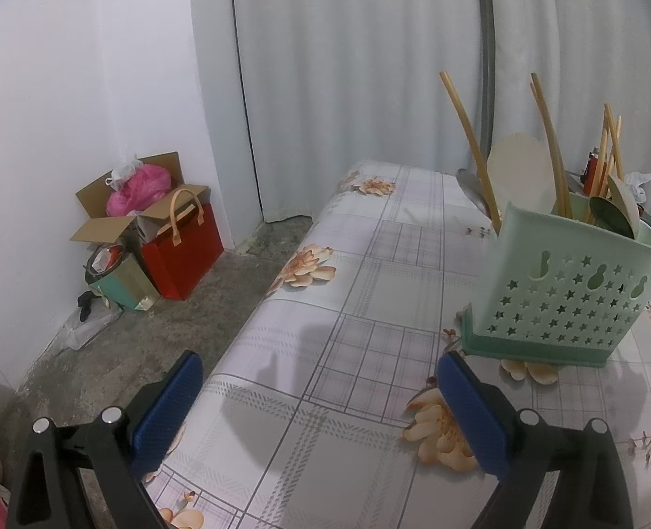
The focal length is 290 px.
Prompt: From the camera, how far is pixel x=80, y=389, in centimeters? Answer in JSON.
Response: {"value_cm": 65.7}

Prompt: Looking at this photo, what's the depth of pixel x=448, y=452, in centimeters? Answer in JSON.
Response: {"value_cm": 16.4}

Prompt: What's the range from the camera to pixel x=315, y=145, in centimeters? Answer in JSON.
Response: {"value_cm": 116.7}

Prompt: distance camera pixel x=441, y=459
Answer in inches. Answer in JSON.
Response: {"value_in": 6.3}

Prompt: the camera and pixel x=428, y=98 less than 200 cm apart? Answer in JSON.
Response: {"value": true}

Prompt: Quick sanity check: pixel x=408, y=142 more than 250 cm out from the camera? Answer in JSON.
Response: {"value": false}

